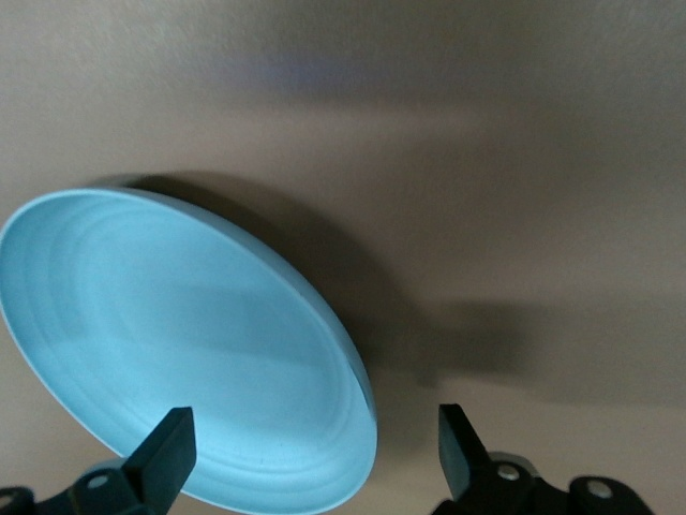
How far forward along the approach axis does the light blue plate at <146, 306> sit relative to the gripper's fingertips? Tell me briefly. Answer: Approx. 5.5 cm.
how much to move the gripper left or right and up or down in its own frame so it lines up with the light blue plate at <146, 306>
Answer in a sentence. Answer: Shift 9.2 cm to the left and 2.9 cm up.
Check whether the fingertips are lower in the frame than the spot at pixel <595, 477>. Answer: No.
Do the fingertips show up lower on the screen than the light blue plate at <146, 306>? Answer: Yes.
